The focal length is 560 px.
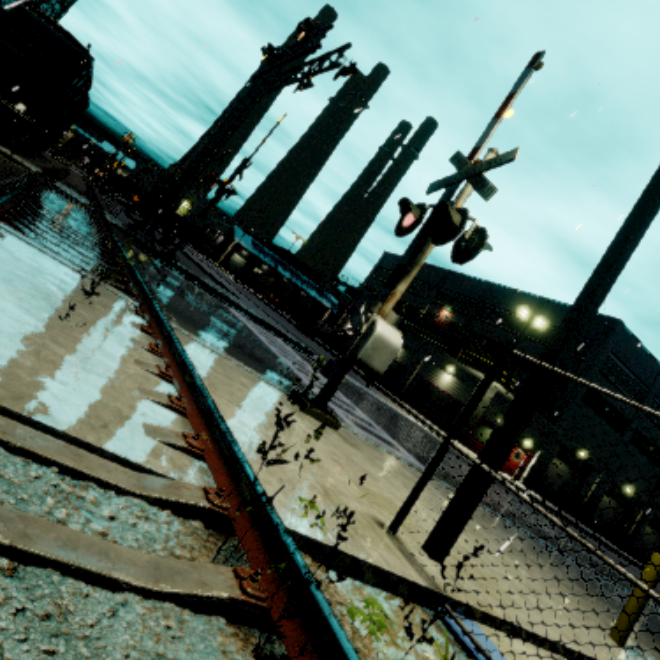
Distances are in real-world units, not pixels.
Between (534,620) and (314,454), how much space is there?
270 cm

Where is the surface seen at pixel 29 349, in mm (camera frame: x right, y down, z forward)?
(-1852, 93, 3966)

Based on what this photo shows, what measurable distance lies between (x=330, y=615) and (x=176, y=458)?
66.2 inches

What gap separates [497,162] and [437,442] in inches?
848

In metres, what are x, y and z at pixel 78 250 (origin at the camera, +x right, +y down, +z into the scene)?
(-4.08, -1.39, 10.16)

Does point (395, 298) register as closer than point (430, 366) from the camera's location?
Yes

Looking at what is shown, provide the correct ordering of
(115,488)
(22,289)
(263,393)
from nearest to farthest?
1. (115,488)
2. (22,289)
3. (263,393)

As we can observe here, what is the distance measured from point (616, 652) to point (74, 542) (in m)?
6.62

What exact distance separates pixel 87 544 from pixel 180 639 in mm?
499

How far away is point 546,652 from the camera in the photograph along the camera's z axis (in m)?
5.12

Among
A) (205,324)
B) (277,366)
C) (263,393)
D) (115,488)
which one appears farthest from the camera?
(277,366)

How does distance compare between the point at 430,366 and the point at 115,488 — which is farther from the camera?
the point at 430,366

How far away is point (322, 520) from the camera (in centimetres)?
428

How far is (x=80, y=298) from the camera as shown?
6340 millimetres

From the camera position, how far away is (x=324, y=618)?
235cm

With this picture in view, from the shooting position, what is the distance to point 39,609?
6.61 ft

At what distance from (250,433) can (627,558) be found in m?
44.7

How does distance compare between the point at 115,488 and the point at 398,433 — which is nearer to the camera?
the point at 115,488

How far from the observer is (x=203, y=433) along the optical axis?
424 cm

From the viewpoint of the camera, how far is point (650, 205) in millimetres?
5196

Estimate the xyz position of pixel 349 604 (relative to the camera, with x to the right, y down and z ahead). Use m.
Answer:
(0.16, 1.67, 3.67)

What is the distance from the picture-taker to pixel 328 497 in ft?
16.5

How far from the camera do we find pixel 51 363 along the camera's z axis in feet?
13.1
